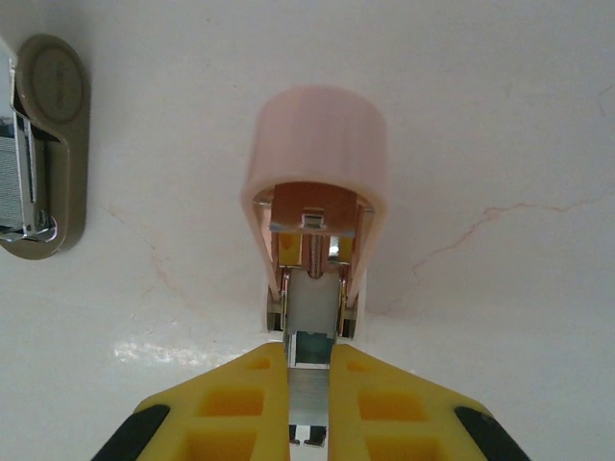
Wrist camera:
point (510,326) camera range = 12.0 cm
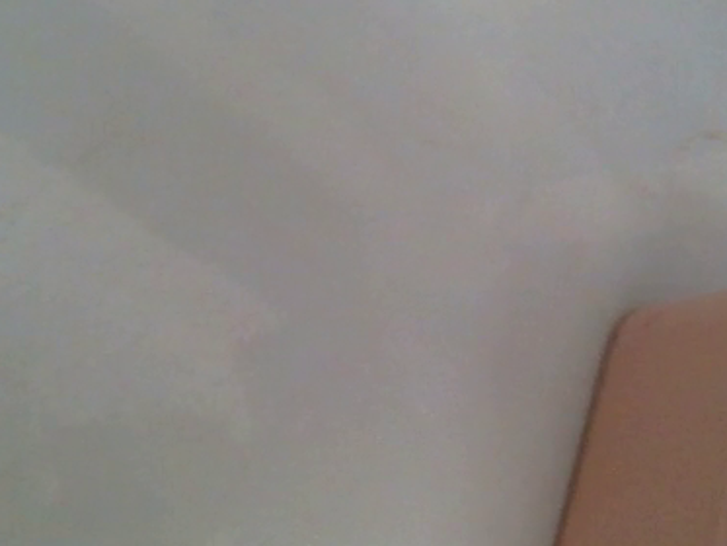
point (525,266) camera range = 17.7 cm
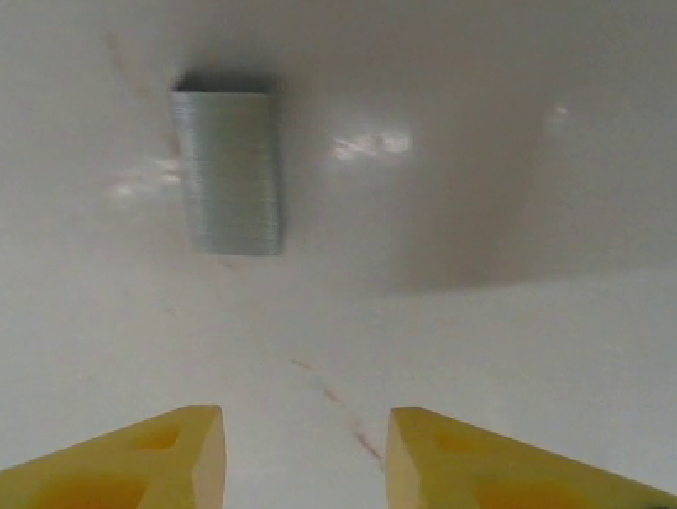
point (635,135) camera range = 8.6 cm
